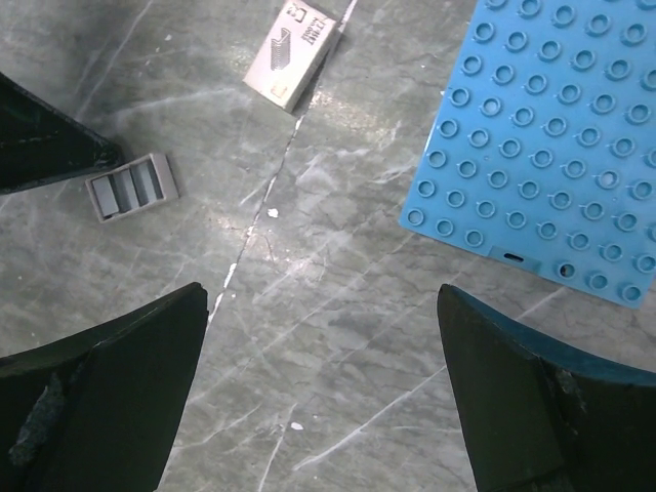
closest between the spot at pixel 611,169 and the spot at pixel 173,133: The spot at pixel 611,169
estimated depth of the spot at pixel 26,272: 29.8 centimeters
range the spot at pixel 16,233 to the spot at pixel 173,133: 15.1 centimeters
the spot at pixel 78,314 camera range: 29.3 centimeters
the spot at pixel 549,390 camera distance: 7.0 centimeters
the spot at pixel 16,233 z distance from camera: 29.5 centimeters
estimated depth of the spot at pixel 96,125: 26.9 centimeters
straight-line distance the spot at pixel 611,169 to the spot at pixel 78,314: 34.7 centimeters
